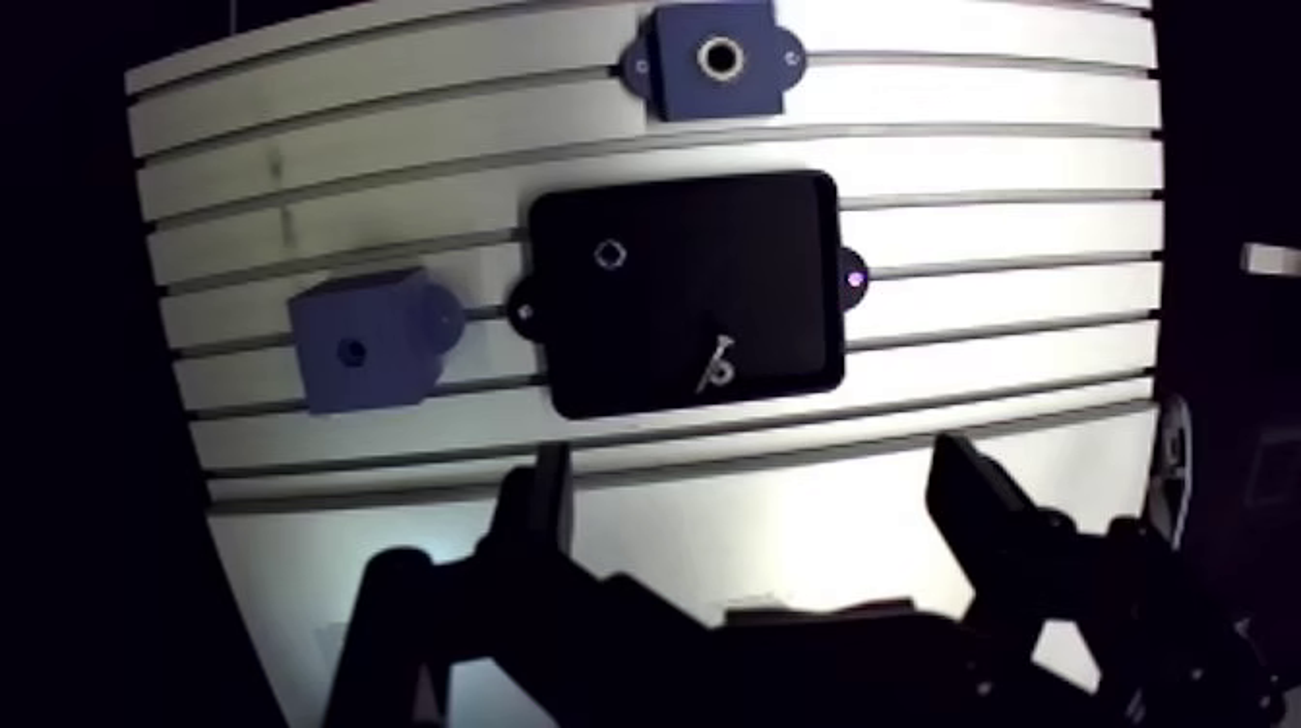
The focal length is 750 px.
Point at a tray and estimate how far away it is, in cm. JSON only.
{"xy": [775, 212], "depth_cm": 47.1}
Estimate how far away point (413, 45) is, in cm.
44.1
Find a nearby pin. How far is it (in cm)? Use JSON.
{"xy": [717, 363], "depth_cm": 49.5}
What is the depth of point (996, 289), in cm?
49.7
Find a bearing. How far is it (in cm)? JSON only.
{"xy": [612, 254], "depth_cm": 47.4}
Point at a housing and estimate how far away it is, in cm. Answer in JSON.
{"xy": [674, 62], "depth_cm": 42.8}
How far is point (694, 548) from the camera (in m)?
0.538
